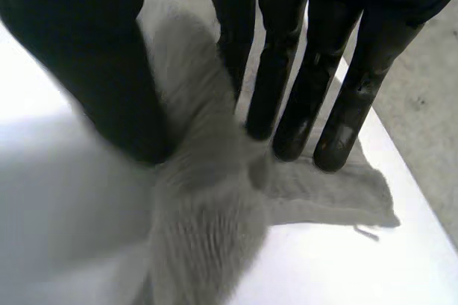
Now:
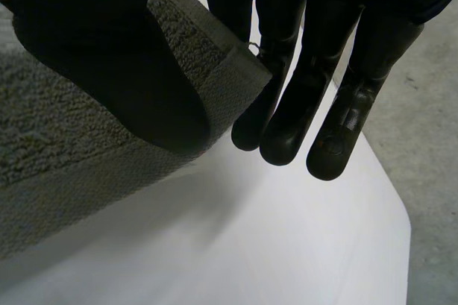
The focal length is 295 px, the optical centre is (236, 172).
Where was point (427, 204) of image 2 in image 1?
out of view
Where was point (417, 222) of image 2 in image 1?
out of view
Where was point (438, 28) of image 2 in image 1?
out of view
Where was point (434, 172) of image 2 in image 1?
out of view
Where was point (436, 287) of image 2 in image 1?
out of view
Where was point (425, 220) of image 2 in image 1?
out of view
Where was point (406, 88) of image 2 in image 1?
out of view
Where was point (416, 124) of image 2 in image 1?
out of view
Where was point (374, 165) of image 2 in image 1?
out of view
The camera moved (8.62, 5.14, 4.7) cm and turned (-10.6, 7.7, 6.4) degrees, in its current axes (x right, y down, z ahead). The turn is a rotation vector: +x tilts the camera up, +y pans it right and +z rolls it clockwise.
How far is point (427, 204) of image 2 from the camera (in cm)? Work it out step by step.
Same point in image 1: out of view, so can't triangulate
Depth ≈ 55.5 cm
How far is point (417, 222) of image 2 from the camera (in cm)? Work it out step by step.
Same point in image 1: out of view, so can't triangulate
Depth ≈ 57.7 cm
